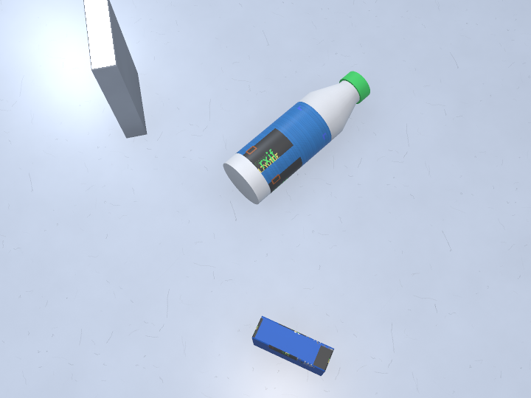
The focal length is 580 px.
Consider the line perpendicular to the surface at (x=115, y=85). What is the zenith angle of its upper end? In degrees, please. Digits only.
90
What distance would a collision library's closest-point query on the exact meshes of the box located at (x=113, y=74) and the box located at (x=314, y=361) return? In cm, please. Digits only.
22
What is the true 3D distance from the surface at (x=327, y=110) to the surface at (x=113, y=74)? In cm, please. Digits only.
19
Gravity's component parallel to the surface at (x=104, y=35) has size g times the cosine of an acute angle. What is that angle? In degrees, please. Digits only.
90
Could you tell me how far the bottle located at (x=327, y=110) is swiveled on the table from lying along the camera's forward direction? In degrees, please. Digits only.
49
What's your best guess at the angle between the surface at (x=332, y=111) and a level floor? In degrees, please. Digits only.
28
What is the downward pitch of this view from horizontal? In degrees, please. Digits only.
68
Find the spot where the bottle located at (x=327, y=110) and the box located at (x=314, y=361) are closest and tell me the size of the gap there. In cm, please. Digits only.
11
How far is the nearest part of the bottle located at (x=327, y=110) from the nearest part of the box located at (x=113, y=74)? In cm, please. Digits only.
9
